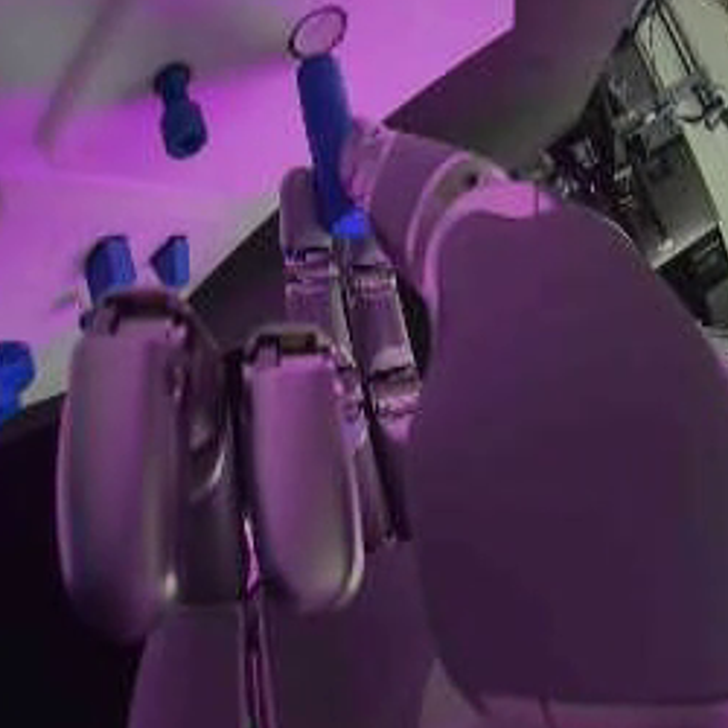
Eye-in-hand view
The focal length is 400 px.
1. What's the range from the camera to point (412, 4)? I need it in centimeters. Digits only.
13
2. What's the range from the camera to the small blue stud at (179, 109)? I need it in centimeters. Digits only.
10
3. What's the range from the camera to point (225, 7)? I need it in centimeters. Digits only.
9
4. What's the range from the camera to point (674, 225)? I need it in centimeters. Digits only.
102
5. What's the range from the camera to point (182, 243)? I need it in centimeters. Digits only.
19
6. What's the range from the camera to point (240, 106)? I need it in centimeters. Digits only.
13
